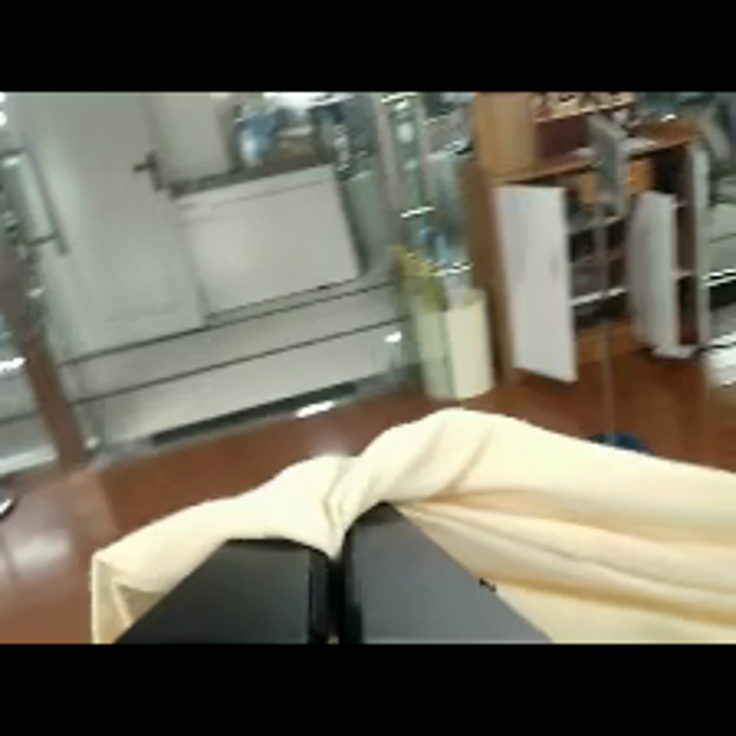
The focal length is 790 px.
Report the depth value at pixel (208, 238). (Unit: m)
2.897
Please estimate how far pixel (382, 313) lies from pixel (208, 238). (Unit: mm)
738
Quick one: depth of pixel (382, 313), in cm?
313.2
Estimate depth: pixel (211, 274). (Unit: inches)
116.4
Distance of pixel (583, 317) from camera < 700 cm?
Yes.
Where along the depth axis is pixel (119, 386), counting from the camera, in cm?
305.2
